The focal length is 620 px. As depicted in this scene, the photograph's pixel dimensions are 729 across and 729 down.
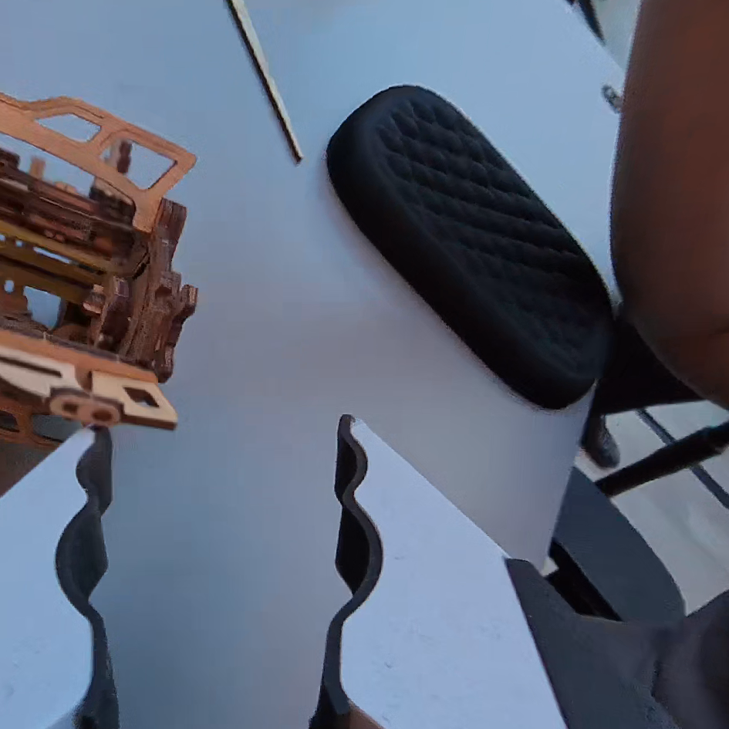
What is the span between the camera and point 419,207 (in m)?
0.319

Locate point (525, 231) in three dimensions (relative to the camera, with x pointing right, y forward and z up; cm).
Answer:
(7.8, 37.7, 6.4)

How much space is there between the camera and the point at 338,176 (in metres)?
0.317

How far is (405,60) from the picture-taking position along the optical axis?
0.429 meters

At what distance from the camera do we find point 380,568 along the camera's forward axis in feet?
0.292

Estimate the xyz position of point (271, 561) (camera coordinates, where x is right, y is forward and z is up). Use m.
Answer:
(-0.031, 0.196, -0.066)

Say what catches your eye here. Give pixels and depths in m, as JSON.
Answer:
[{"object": "thin wooden stick", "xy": [262, 69], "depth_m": 0.323}]

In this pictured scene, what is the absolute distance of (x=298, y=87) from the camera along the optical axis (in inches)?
13.41

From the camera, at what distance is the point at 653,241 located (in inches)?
14.64

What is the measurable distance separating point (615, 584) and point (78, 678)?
53.7 centimetres

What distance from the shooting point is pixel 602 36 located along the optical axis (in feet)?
12.464

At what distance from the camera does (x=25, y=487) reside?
0.096 meters
